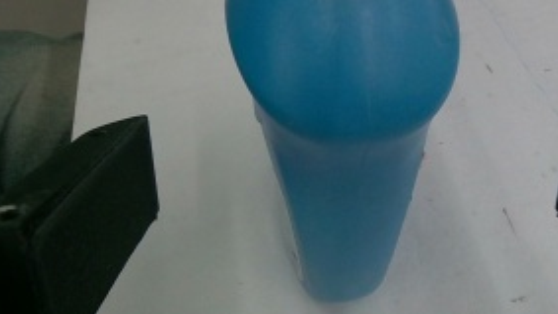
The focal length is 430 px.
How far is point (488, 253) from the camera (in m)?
0.221
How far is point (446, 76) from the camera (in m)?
0.087
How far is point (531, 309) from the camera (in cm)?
20.5
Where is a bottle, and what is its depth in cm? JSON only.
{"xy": [344, 34], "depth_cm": 7.8}
